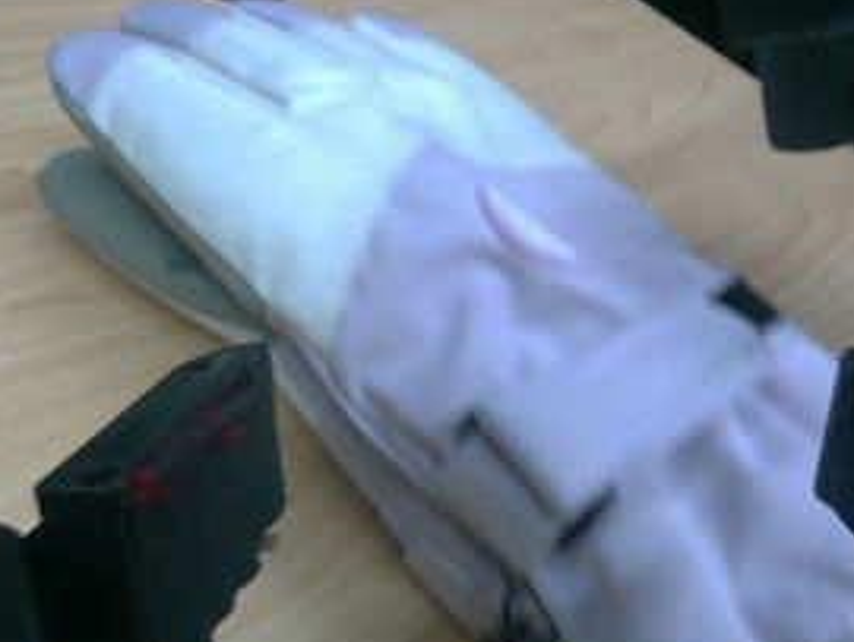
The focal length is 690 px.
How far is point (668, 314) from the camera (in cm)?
15.1
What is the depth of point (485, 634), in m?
0.163
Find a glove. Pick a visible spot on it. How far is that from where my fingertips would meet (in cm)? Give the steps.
Where the fingertips would meet: at (545, 406), depth ≈ 11.4 cm
Glove: at (558, 393), depth ≈ 13.2 cm
Ahead = object depth − fingertip depth = 13.2 − 11.4 = 1.8 cm
Right of the fingertips ≈ 0.4 cm
Down from the fingertips ≈ -0.1 cm
Straight-line distance = √(ahead² + right² + down²) = √(1.8² + 0.4² + (-0.1)²) = 1.8 cm
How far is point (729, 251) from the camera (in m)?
0.302
